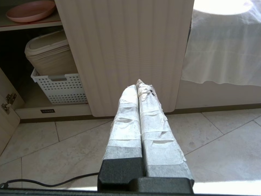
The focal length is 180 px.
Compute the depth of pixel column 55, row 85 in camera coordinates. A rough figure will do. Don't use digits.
eighty-one centimetres
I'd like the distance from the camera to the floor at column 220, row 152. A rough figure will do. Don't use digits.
seventy-five centimetres
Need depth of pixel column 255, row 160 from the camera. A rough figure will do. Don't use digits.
seventy-two centimetres
